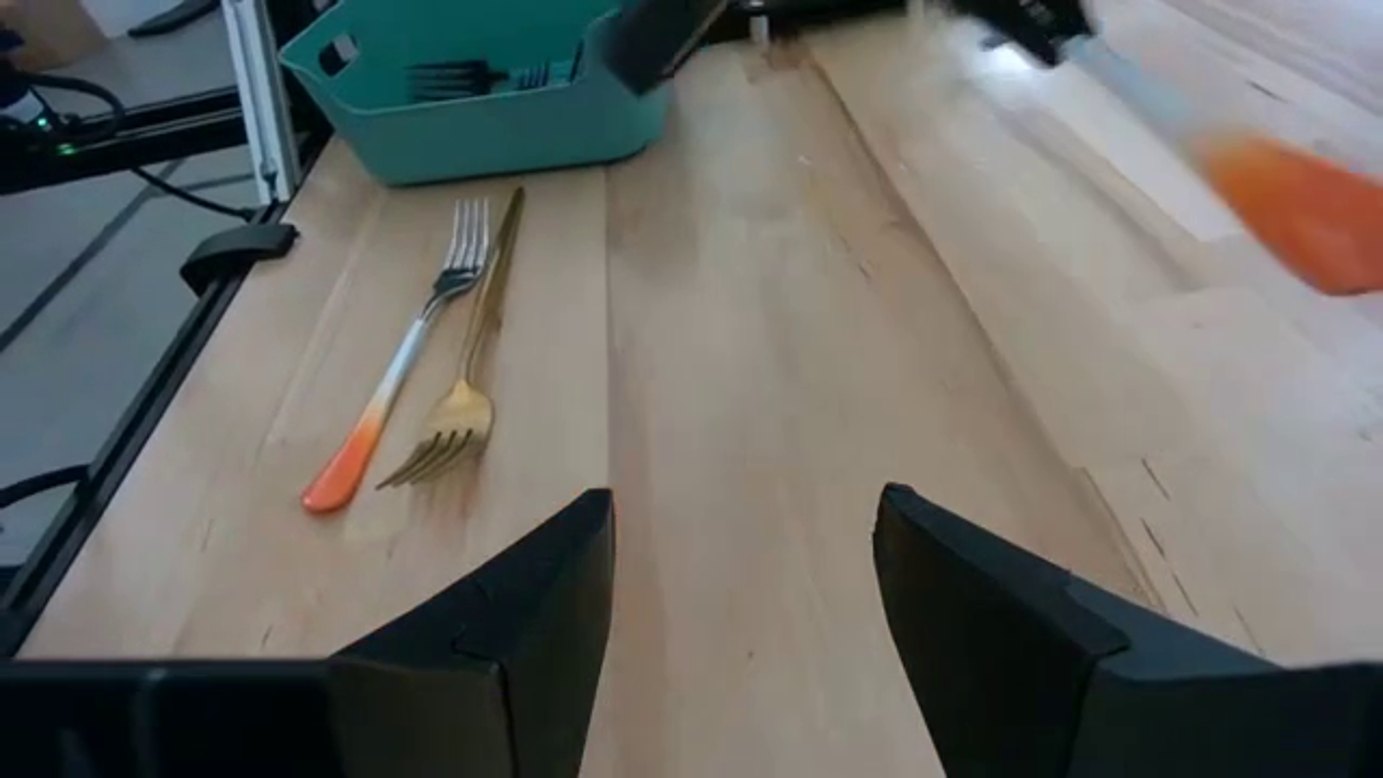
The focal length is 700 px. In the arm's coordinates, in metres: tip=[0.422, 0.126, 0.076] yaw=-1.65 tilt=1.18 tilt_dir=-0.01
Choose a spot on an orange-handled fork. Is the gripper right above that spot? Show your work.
Orange-handled fork: at (392, 390)
Going straight down, the gripper lands at: (794, 731)
Error right in the image ≈ -0.145 m
Error up in the image ≈ 0.139 m
Image right, in the arm's axes = (cos(yaw), sin(yaw)) = (cos(-1.65), sin(-1.65)) = (-0.079, -0.997)
Image up, in the arm's axes = (-sin(yaw), cos(yaw)) = (0.997, -0.079)
Move = error right * image right + error up * image up = -0.145 * (-0.079, -0.997) + 0.139 * (0.997, -0.079) = (0.150, 0.134) m
Target = tip + move = (0.422, 0.126) + (0.150, 0.134) = (0.572, 0.260) m
Distance to move = sqrt(0.150^2 + 0.134^2) = 0.201 m
Lined up (within 0.02 m)? 0.201 >= 0.02, so no
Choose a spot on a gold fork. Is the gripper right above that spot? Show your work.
Gold fork: at (465, 368)
Going straight down, the gripper lands at: (794, 731)
Error right in the image ≈ -0.115 m
Error up in the image ≈ 0.145 m
Image right, in the arm's axes = (cos(yaw), sin(yaw)) = (cos(-1.65), sin(-1.65)) = (-0.079, -0.997)
Image up, in the arm's axes = (-sin(yaw), cos(yaw)) = (0.997, -0.079)
Move = error right * image right + error up * image up = -0.115 * (-0.079, -0.997) + 0.145 * (0.997, -0.079) = (0.154, 0.103) m
Target = tip + move = (0.422, 0.126) + (0.154, 0.103) = (0.576, 0.229) m
Distance to move = sqrt(0.154^2 + 0.103^2) = 0.185 m
Lined up (within 0.02 m)? 0.185 >= 0.02, so no
